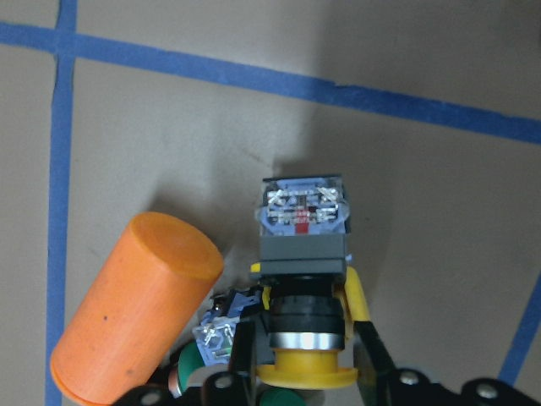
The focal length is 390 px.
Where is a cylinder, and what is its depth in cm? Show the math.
Pixel: (162, 266)
Edge pixels: (91, 285), (174, 341)
Size in pixels = √((174 − 91)² + (341 − 285)²) = 100 px
True size ≈ 4.3 cm
Distance from the camera = focal length × true size / size in pixels = 390 × 4.3 / 100 = 16.8 cm
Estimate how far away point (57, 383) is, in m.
0.172
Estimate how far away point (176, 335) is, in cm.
17.4
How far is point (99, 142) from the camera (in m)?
0.186
